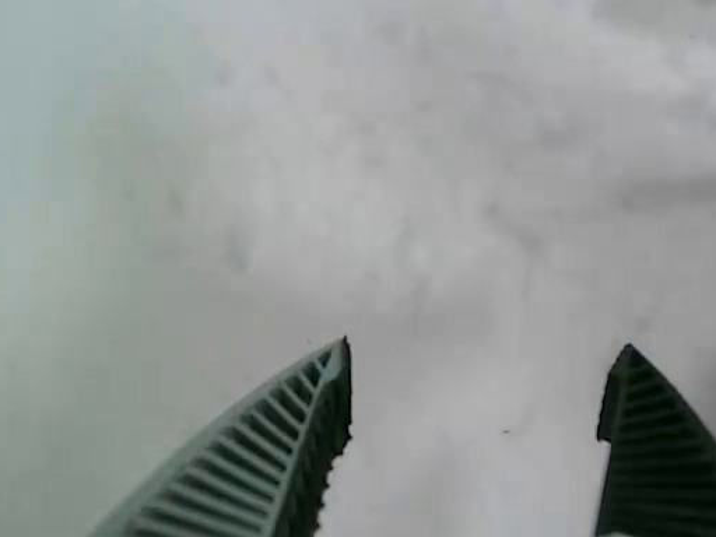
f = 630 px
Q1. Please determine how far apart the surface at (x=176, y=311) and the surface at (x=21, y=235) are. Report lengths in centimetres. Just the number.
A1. 6.2

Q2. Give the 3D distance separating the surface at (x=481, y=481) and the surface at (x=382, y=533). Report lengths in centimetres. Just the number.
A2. 3.0

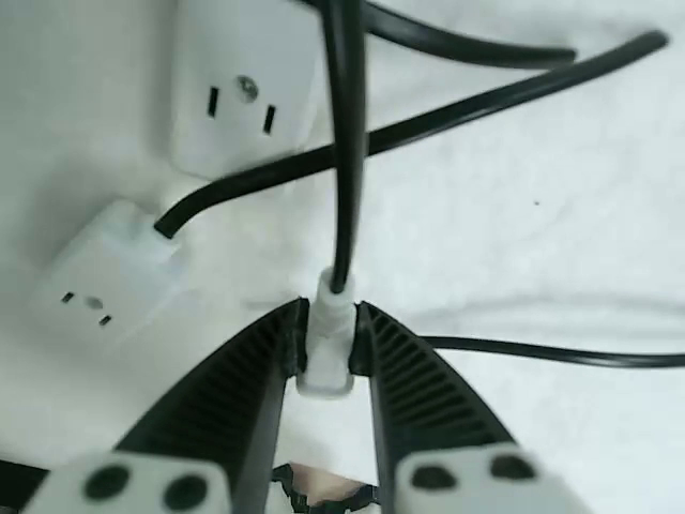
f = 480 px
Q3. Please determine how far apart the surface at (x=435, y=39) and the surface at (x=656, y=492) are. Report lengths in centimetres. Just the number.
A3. 23.5

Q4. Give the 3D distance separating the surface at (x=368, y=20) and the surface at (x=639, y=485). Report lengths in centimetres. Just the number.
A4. 23.5

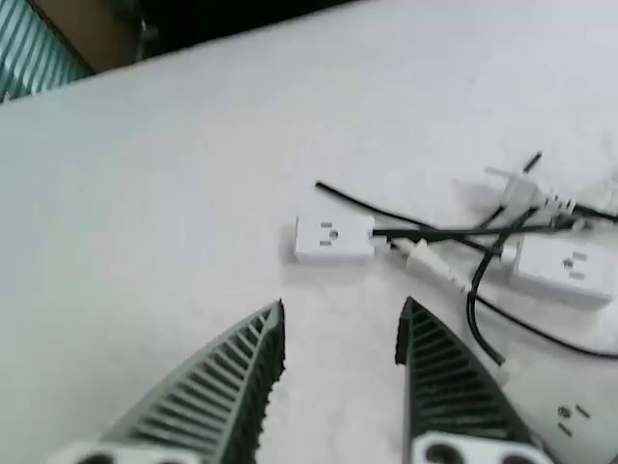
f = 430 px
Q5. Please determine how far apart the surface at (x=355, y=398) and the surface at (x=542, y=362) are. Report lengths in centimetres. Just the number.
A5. 9.4

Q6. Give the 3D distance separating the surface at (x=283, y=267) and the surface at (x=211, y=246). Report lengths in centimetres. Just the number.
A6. 5.6

